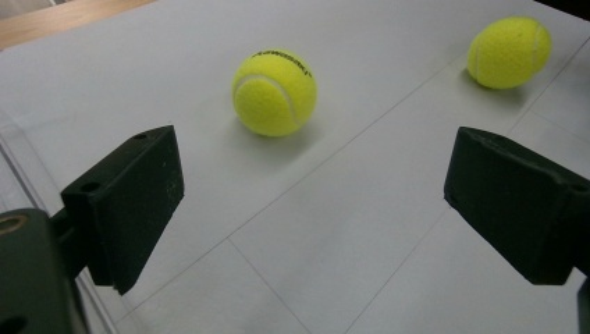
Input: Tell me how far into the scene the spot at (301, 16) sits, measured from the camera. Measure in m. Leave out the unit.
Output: 0.366
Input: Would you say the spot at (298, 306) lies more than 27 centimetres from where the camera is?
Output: no
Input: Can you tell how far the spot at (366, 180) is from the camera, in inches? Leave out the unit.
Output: 9.3
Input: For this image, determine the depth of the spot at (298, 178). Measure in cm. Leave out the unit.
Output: 23.0
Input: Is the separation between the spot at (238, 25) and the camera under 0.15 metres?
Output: no
